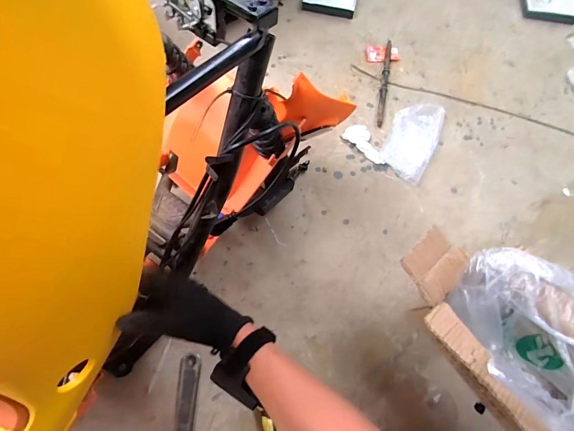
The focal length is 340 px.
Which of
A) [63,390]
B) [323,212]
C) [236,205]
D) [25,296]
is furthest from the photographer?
[323,212]

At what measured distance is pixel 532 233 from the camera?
30.21 inches

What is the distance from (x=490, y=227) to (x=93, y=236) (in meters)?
0.800

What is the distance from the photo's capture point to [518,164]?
843 mm

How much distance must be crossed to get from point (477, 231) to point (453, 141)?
0.235 m

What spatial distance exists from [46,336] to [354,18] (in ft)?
3.553

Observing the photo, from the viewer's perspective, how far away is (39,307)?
0.932 feet

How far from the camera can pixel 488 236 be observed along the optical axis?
773 millimetres

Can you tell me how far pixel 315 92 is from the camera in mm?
499

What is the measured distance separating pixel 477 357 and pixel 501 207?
46.4 centimetres

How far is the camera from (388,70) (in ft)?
3.040

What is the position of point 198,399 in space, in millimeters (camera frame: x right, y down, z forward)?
(-158, 327, 607)

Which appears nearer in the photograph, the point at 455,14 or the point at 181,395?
the point at 181,395

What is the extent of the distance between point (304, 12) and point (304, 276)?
2.627 feet

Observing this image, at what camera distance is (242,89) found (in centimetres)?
38.5

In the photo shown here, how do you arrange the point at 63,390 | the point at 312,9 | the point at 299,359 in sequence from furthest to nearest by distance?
the point at 312,9 → the point at 299,359 → the point at 63,390

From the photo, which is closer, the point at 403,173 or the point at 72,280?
the point at 72,280

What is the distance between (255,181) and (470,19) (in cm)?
94.2

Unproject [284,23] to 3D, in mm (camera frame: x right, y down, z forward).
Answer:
(-8, -564, 1005)

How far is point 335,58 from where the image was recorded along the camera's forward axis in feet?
3.185

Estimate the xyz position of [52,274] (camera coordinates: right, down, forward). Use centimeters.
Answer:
(-19.1, 4.8, 27.8)

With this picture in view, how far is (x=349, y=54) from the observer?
97.5cm

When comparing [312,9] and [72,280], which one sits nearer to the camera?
[72,280]
